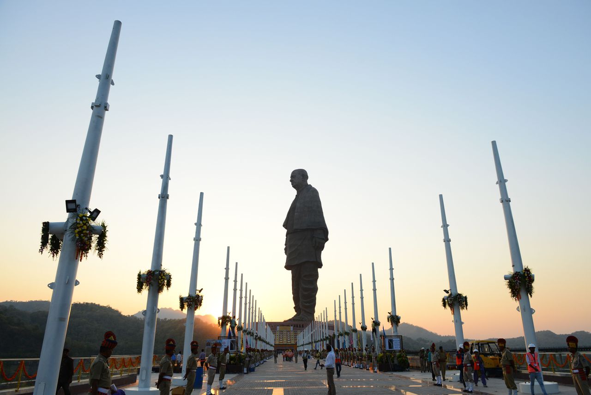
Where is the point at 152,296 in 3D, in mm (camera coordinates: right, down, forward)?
(-5813, 4016, 16656)

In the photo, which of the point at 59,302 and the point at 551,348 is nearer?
the point at 59,302

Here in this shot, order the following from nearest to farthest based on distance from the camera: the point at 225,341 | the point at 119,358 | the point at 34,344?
the point at 119,358 → the point at 225,341 → the point at 34,344

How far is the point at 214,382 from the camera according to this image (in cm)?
2230

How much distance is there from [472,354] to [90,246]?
65.8 ft

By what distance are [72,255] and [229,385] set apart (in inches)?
540

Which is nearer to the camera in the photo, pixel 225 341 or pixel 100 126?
pixel 100 126

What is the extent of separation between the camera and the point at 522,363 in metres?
22.2

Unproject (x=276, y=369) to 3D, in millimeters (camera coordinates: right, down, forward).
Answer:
(-1729, 15517, 37062)

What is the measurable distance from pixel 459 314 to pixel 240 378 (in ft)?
45.9

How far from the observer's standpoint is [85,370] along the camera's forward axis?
1733 centimetres

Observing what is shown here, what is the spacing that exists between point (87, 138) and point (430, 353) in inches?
1049

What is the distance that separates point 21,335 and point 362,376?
178 ft

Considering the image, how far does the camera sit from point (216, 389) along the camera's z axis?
18.9 m

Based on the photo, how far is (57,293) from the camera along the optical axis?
379 inches

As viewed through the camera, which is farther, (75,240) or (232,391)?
(232,391)

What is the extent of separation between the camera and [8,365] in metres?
13.3

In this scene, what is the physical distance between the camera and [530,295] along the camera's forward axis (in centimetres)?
1798

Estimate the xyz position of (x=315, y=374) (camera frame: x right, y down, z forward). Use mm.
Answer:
(1445, 12702, 29547)

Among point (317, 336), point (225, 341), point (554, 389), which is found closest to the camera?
point (554, 389)

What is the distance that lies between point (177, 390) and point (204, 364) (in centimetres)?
1120

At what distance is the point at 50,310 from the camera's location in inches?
381

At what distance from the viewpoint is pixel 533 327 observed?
1756 cm
